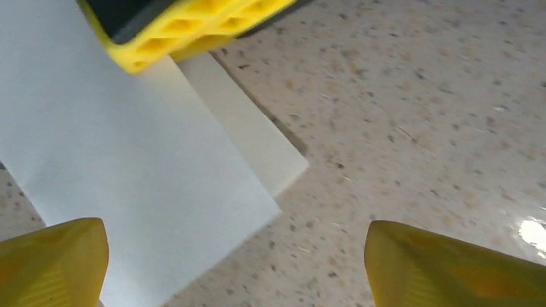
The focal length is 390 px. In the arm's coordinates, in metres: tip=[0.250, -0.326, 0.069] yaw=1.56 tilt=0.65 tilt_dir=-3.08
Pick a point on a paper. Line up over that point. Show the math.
Paper: at (107, 144)
Where the gripper would land: (243, 214)
Offset right in the picture ≈ -0.055 m
Offset up in the picture ≈ 0.026 m
Picture right, in the arm's axes = (cos(yaw), sin(yaw)) = (cos(1.56), sin(1.56)) = (0.011, 1.000)
Picture up, in the arm's axes = (-sin(yaw), cos(yaw)) = (-1.000, 0.011)
Move = offset right × picture right + offset up × picture up = -0.055 × (0.011, 1.000) + 0.026 × (-1.000, 0.011) = (-0.027, -0.055) m
New position = tip + move = (0.250, -0.326) + (-0.027, -0.055) = (0.223, -0.381) m
Distance to move = √((-0.027)² + (-0.055)²) = 0.061 m
Already lined up (within 0.02 m)? 0.061 ≥ 0.02, so no
